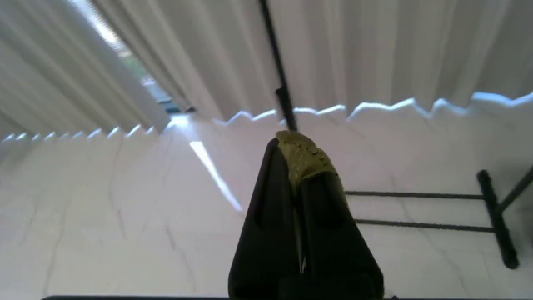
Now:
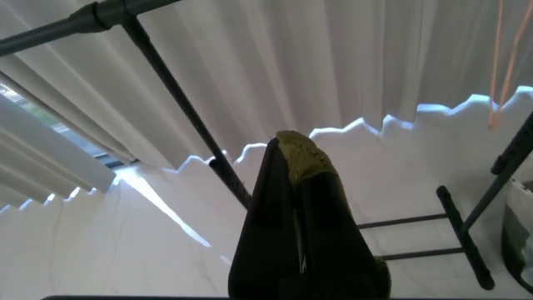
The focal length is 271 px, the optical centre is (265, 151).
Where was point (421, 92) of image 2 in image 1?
[480, 82]
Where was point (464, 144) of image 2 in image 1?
[516, 136]
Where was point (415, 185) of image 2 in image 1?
[456, 167]
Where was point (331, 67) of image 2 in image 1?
[393, 40]
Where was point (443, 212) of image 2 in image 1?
[480, 193]
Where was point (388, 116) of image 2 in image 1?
[440, 100]
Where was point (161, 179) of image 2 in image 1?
[211, 129]
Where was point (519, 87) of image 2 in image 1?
out of view
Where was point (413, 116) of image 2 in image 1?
[467, 102]
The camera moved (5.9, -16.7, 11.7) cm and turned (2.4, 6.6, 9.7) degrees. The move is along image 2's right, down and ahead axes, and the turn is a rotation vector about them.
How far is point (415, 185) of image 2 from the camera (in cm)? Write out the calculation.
Match in image 1: (456, 167)
Lens distortion: small
With the camera's turn undone = (456, 167) rotated by (-2.4, -6.6, -9.7) degrees = (414, 149)
Parallax in y = 149 − 185 = -36 px
Pixels from centre = 149 − 151 = -2 px
Depth = (focal length × move down − pixels from centre × move ahead) / parallax = (271 × (-16.7) − (-2) × 11.7) / (-36) = (-4525.7 − (-23.4)) / (-36) = -4502.3 / (-36) = 125.1 cm
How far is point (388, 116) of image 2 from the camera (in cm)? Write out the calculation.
Match in image 1: (440, 100)
Lens distortion: small
With the camera's turn undone = (440, 100) rotated by (-2.4, -6.6, -9.7) degrees = (388, 90)
Parallax in y = 90 − 116 = -26 px
Pixels from centre = 90 − 151 = -61 px
Depth = (focal length × move down − pixels from centre × move ahead) / parallax = (271 × (-16.7) − (-61) × 11.7) / (-26) = (-4525.7 − (-713.7)) / (-26) = -3812 / (-26) = 146.6 cm
